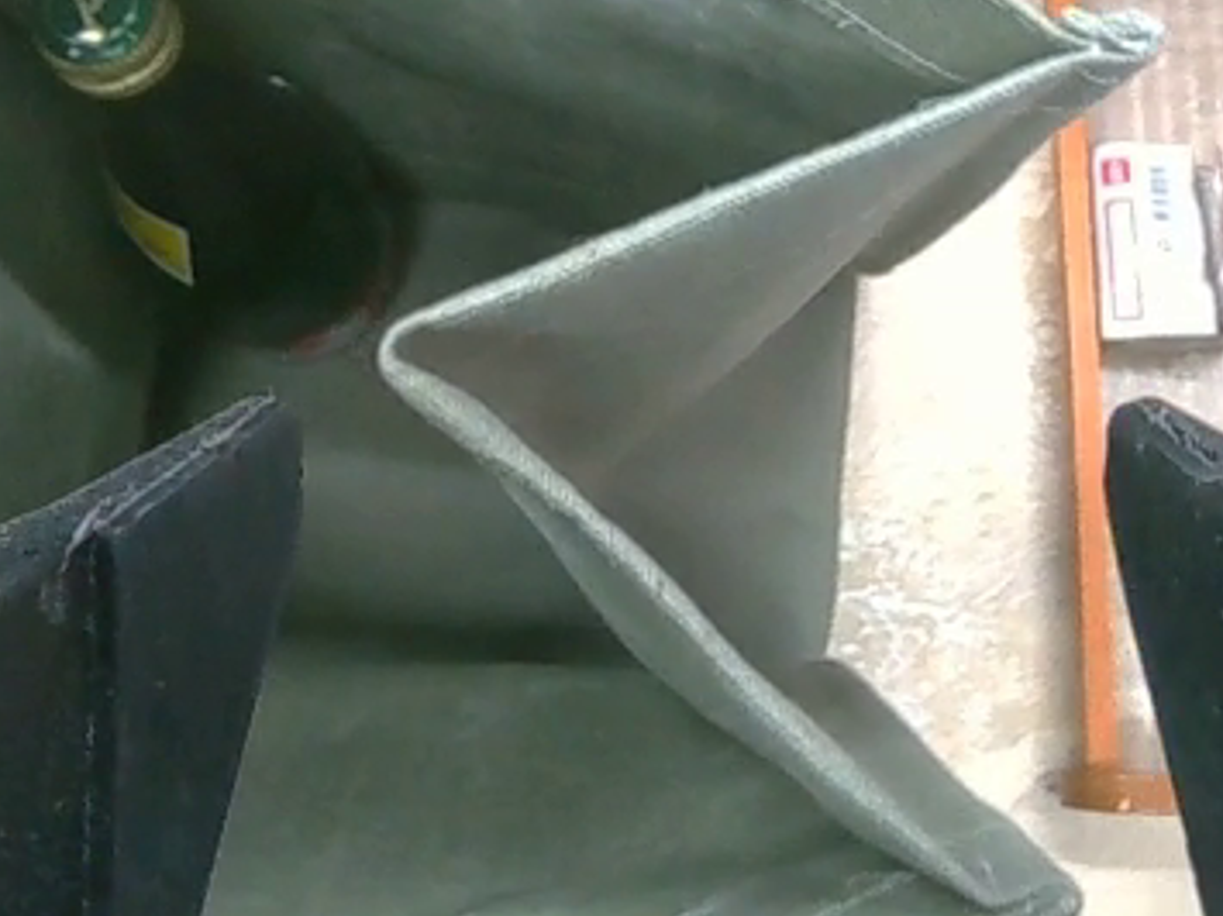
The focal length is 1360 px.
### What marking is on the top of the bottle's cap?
There is a pale, letter-like mark on top of the cap.

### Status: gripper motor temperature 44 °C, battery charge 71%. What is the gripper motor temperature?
44 °C

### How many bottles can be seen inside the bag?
There is one bottle in the bag.

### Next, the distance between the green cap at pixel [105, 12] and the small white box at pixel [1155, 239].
32.7 cm

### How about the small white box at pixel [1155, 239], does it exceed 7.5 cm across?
No

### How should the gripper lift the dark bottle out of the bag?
Grip it firmly around the neck and lift it slowly, keeping clear of the fabric so the bag doesn't snag.

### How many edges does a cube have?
A cube has twelve edges.

